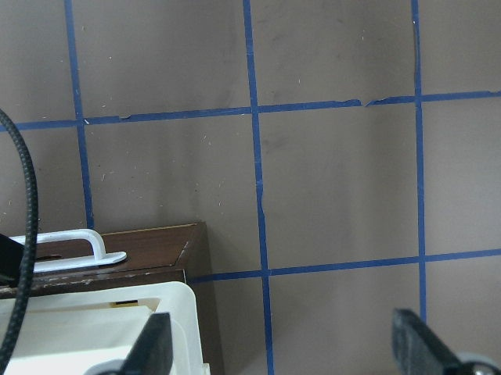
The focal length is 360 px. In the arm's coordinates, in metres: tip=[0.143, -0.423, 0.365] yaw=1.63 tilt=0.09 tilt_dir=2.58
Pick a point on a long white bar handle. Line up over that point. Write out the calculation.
Long white bar handle: at (99, 258)
Spot straight below the gripper: (249, 221)
Gap right in the picture ~ -0.156 m
Gap up in the picture ~ -0.015 m
Picture right, in the arm's axes = (cos(yaw), sin(yaw)) = (cos(1.63), sin(1.63)) = (-0.059, 0.998)
Picture up, in the arm's axes = (-sin(yaw), cos(yaw)) = (-0.998, -0.059)
Move = gap right * picture right + gap up * picture up = -0.156 * (-0.059, 0.998) + (-0.015) * (-0.998, -0.059) = (0.024, -0.155) m
Target = tip + move = (0.143, -0.423) + (0.024, -0.155) = (0.167, -0.578) m
Distance to move = sqrt(0.024**2 + (-0.155)**2) = 0.157 m
Lined up to begin with (within 0.02 m)? 0.157 >= 0.02, so no
